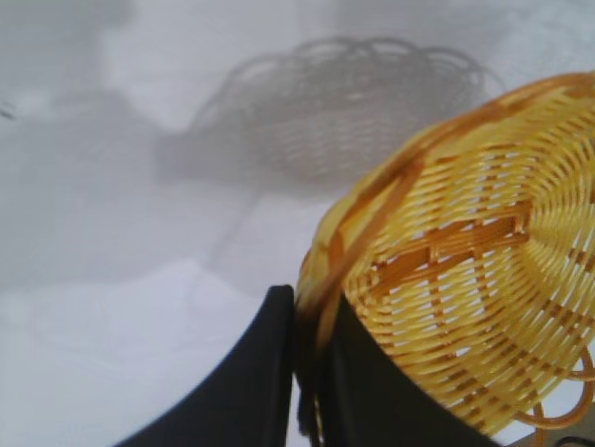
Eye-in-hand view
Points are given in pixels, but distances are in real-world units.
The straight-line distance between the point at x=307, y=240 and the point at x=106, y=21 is 12.9 cm.
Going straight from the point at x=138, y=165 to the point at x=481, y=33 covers 17.2 cm.
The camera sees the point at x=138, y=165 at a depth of 20.7 cm.
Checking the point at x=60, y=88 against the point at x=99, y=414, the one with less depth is the point at x=60, y=88.
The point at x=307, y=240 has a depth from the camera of 24.5 cm.
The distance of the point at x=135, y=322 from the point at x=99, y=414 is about 4.9 cm.
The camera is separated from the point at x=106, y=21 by 18.7 cm.
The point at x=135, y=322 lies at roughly 23.0 cm from the camera.
